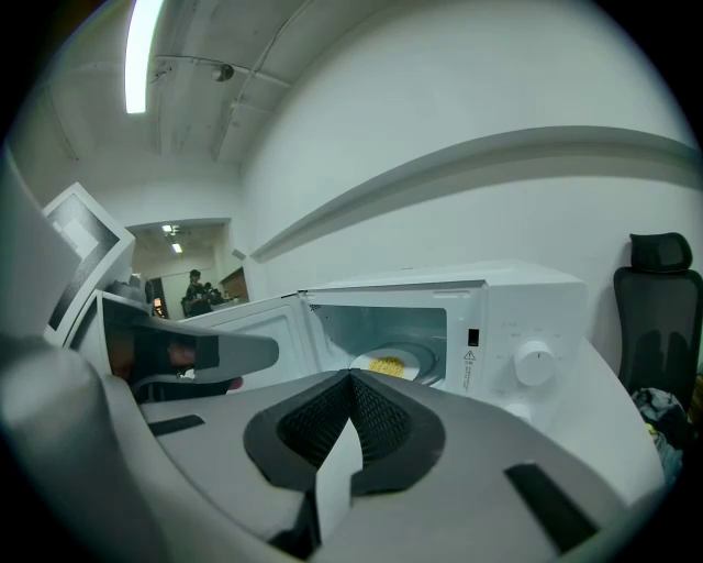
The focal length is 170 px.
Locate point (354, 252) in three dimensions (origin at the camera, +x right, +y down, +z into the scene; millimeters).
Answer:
(18, -227, 1165)

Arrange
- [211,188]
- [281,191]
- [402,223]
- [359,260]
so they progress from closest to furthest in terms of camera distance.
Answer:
[402,223] → [359,260] → [281,191] → [211,188]

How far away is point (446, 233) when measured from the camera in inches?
29.58

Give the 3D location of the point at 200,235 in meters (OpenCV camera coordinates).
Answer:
(-3.900, -1.252, 3.319)

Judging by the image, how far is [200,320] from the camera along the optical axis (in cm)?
21.9

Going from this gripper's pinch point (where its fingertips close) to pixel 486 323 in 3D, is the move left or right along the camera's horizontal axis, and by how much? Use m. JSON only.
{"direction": "right", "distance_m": 0.144}

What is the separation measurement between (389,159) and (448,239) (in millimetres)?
498

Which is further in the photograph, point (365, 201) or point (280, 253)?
point (280, 253)

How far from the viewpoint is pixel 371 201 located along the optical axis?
98.8 centimetres

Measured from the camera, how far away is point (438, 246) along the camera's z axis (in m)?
0.792

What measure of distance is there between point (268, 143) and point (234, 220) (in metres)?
1.273

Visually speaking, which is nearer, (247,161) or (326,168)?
(326,168)

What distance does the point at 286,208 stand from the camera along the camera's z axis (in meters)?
1.386

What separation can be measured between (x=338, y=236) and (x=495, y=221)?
3.251ft

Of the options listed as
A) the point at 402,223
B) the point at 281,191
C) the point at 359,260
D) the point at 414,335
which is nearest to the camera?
the point at 414,335

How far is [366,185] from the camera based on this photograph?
0.862 metres

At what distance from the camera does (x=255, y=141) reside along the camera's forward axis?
1669 mm

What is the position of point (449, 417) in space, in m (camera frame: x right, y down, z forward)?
(0.039, 0.053, 0.050)

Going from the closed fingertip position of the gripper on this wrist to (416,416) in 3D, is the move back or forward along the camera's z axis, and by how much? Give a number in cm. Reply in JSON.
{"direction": "back", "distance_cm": 5.1}

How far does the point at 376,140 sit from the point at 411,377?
105.0 cm

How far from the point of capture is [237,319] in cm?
26.5

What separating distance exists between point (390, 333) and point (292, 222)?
126.0cm

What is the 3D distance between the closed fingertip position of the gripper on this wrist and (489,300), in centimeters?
14.5

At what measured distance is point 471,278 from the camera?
155 millimetres

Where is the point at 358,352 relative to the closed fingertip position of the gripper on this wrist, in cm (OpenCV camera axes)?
(2.6, 13.8, 34.1)

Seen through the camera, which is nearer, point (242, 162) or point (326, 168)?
point (326, 168)

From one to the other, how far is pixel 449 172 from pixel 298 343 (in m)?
0.969
